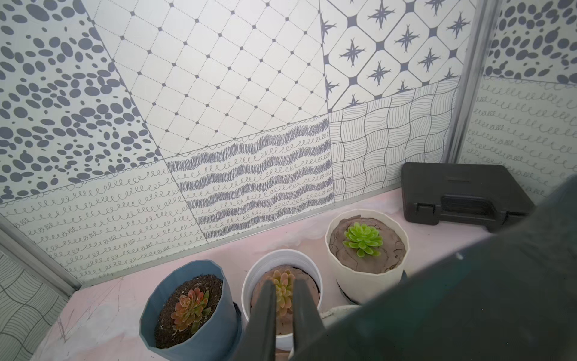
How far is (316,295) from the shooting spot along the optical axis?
12.50 inches

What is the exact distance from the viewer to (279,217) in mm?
630

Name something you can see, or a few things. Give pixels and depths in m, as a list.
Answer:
- bright green succulent [362,239]: 0.348 m
- yellow-orange succulent [281,276]: 0.329 m
- blue-grey pot [215,331]: 0.307 m
- reddish succulent [190,307]: 0.334 m
- black case [462,194]: 0.475 m
- white pot [281,253]: 0.369 m

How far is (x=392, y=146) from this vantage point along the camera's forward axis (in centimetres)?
60.2

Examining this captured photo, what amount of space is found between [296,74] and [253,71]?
0.317ft

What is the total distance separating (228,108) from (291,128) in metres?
0.16

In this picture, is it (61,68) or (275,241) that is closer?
(61,68)

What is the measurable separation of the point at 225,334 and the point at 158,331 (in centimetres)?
10.8

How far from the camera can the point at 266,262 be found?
36.4 cm

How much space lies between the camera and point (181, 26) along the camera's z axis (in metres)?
0.38

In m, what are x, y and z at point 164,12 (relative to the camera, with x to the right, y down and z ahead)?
(-0.216, -0.276, 0.364)

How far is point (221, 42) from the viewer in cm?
40.1

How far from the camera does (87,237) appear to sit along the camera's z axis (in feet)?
1.74

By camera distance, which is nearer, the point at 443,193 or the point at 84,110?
the point at 84,110

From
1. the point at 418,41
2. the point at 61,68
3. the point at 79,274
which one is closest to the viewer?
the point at 61,68

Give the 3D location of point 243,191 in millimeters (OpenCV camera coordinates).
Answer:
(-114, 41, 563)

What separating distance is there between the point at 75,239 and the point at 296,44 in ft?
2.33

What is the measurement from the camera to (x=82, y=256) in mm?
554
